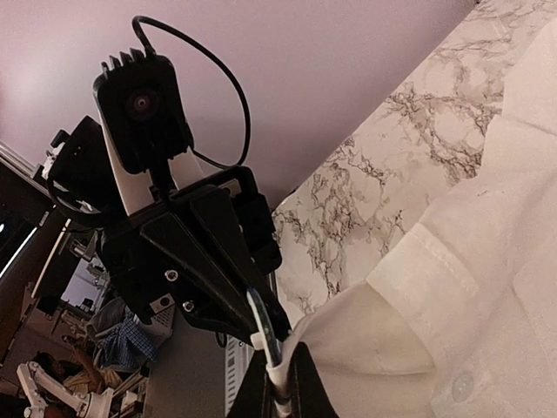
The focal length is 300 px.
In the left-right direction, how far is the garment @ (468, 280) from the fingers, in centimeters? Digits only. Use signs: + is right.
14.3
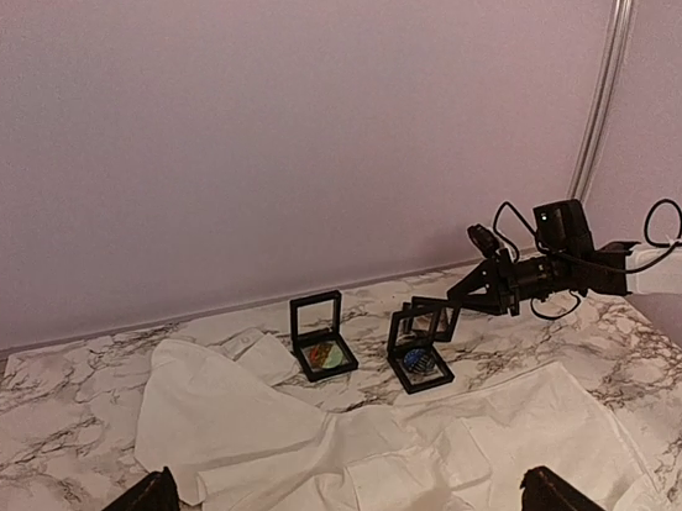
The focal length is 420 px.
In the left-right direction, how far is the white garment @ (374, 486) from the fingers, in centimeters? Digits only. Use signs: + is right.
2.7
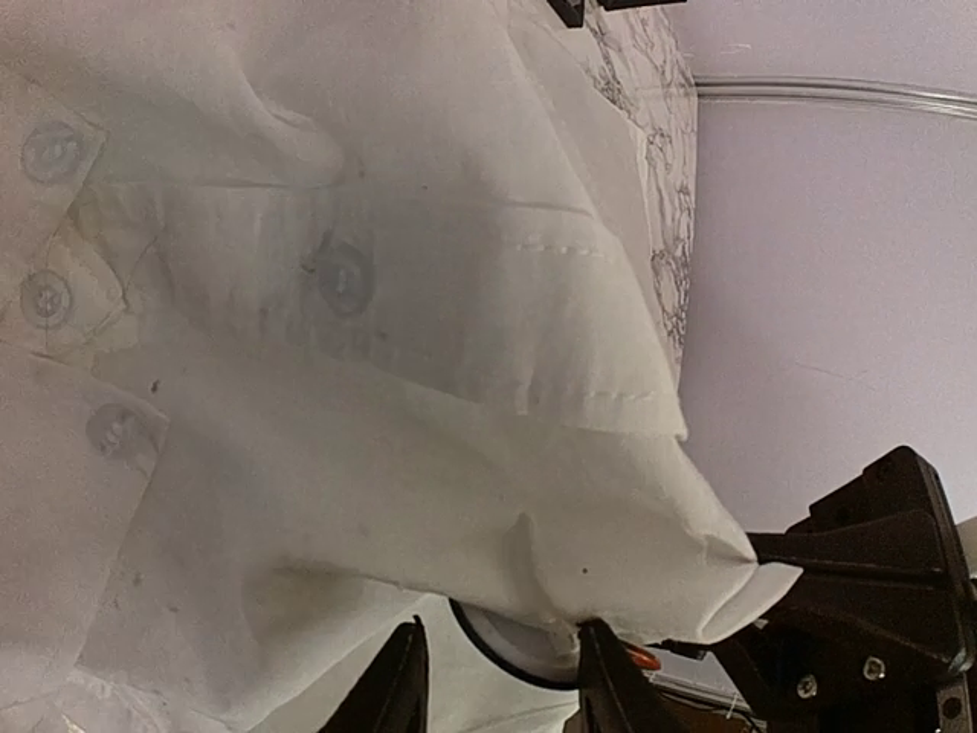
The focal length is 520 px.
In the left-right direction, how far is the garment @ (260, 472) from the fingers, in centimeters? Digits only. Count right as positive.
-6.8
